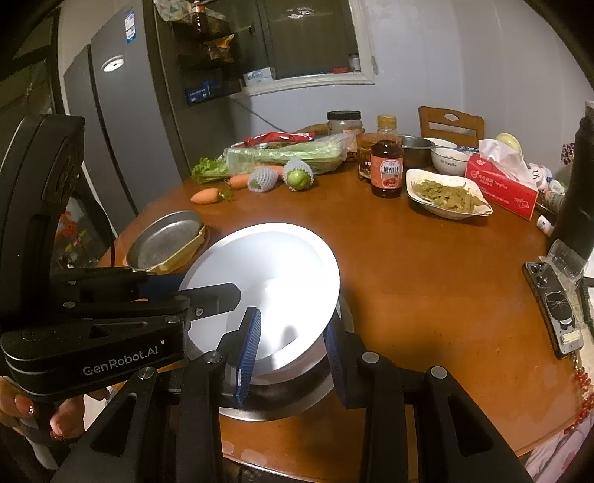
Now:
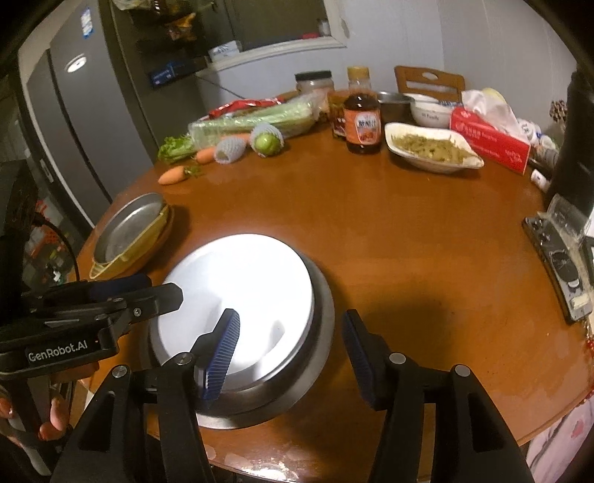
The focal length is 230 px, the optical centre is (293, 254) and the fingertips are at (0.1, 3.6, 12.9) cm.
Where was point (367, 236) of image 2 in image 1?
[382, 274]
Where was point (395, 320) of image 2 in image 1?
[399, 347]
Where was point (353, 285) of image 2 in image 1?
[365, 316]
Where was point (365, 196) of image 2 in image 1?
[383, 238]
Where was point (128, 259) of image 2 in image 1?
[167, 269]
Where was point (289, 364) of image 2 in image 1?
[309, 371]
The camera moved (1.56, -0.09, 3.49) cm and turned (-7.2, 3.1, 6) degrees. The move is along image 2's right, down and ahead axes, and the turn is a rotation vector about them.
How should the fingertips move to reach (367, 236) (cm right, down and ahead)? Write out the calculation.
Match in image 1: (382, 274)
Lens distortion: small
With the camera's turn undone = (382, 274) rotated by (7.2, -3.1, -6) degrees = (368, 236)
Parallax in x = 368 - 367 = 1 px, too small to triangulate
Depth by eye ~ 22.7 cm
Right of the camera ~ 7.6 cm
Down from the camera ~ -1.8 cm
From the fingertips = (right, down, depth) - fingertips = (7.6, -1.8, 22.7) - (0.1, 3.6, 12.9) = (7.5, -5.4, 9.8) cm
If I closed now, would that point be between the fingertips? no
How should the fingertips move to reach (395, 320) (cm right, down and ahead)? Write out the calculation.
Match in image 1: (399, 347)
Lens distortion: too large to triangulate
Depth by eye ~ 16.3 cm
Right of the camera ~ 8.1 cm
Down from the camera ~ 5.2 cm
From the fingertips = (right, down, depth) - fingertips = (8.1, 5.2, 16.3) - (0.1, 3.6, 12.9) = (8.0, 1.6, 3.4) cm
If I closed now, would that point be between the fingertips? no
